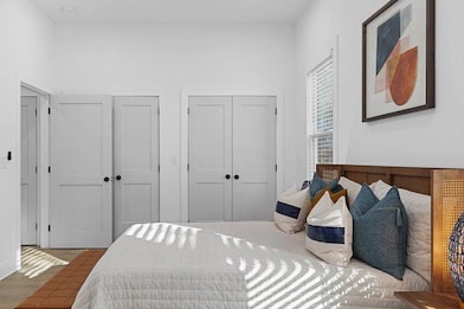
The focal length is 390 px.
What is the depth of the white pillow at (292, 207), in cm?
295.5
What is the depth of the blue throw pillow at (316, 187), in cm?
300.6
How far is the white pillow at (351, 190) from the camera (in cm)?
271.1
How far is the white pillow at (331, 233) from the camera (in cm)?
204.3
